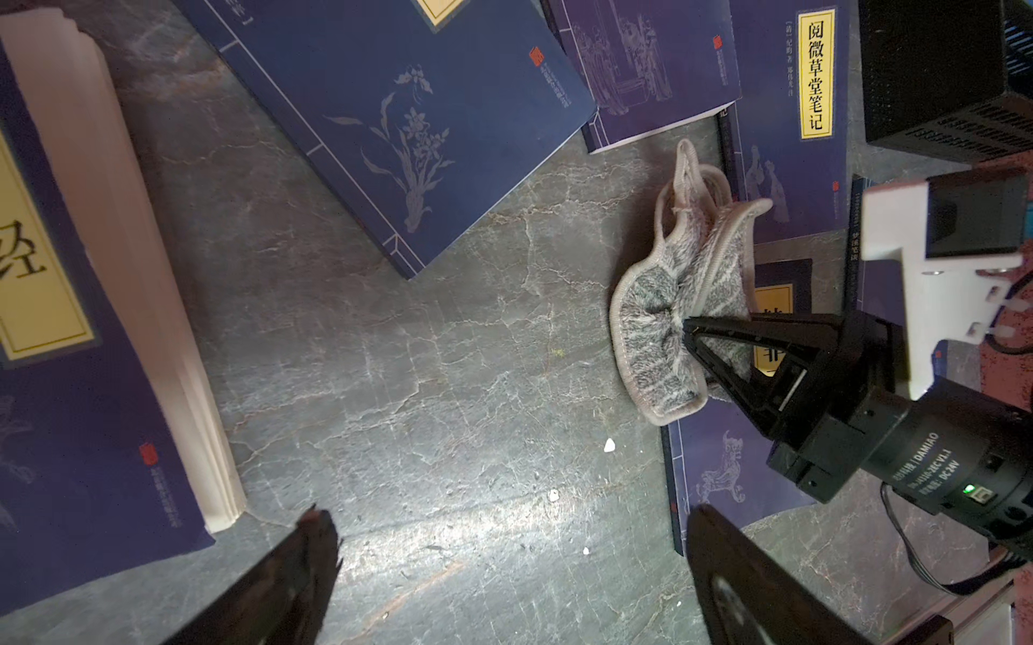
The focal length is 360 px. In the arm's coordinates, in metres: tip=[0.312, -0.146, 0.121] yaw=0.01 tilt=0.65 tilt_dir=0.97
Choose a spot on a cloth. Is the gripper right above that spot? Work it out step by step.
Cloth: at (660, 335)
Where the gripper would land: (431, 429)
Gap right in the image ~ 0.147 m
Gap up in the image ~ 0.047 m
Image right, in the arm's axes = (cos(yaw), sin(yaw)) = (cos(0.01), sin(0.01)) = (1.000, 0.010)
Image up, in the arm's axes = (-sin(yaw), cos(yaw)) = (-0.010, 1.000)
Move = gap right * image right + gap up * image up = 0.147 * (1.000, 0.010) + 0.047 * (-0.010, 1.000) = (0.147, 0.048) m
New position = tip + move = (0.312, -0.146) + (0.147, 0.048) = (0.459, -0.098) m
Length of the move = sqrt(0.147**2 + 0.048**2) = 0.155 m
Lined up (within 0.02 m)? 0.155 >= 0.02, so no
